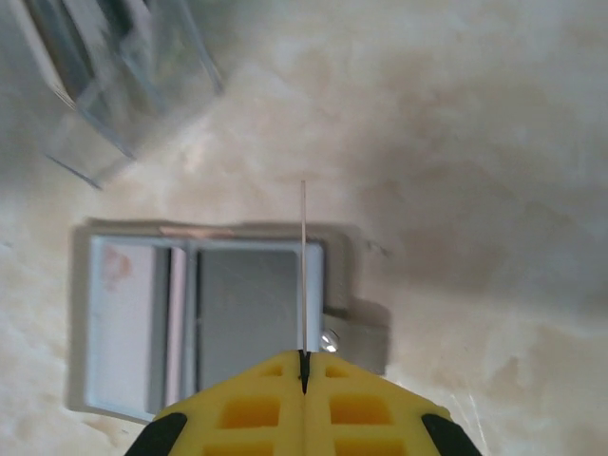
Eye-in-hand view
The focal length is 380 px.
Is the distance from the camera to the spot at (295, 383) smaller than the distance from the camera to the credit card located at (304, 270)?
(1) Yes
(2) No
1
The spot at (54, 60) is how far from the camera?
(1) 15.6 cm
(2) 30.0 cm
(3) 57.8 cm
1
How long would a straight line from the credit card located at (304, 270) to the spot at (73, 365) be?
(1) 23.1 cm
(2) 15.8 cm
2
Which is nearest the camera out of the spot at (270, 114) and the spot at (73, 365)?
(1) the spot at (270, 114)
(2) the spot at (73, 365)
1
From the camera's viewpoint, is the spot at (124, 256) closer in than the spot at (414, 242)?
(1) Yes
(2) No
2
